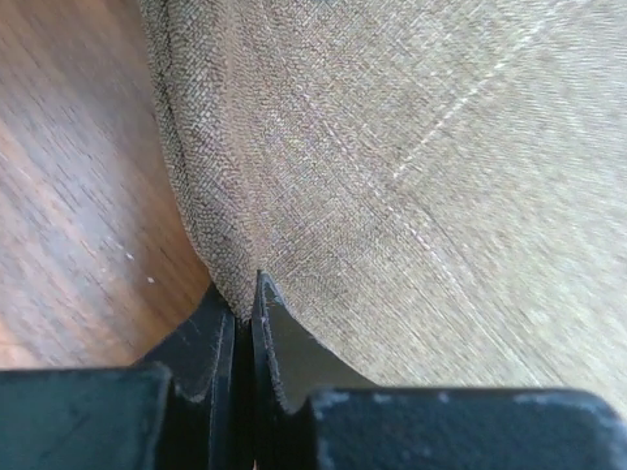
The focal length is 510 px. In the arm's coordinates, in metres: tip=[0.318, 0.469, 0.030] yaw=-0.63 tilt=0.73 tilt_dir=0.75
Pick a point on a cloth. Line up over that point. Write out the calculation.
Cloth: pixel (422, 146)
Spot straight below the gripper: (238, 274)
Offset right in the picture: about 0.056 m
Offset up in the picture: about 0.039 m
Picture right, in the arm's axes = (cos(yaw), sin(yaw)) = (cos(-0.63), sin(-0.63)) = (0.808, -0.589)
Picture up, in the arm's axes = (-sin(yaw), cos(yaw)) = (0.589, 0.808)
Move = offset right * picture right + offset up * picture up = 0.056 * (0.808, -0.589) + 0.039 * (0.589, 0.808) = (0.068, -0.001) m
Target = tip + move = (0.318, 0.469) + (0.068, -0.001) = (0.386, 0.468) m
Distance to move = sqrt(0.068^2 + (-0.001)^2) = 0.068 m
Lined up before the move (within 0.02 m)? 0.068 >= 0.02, so no
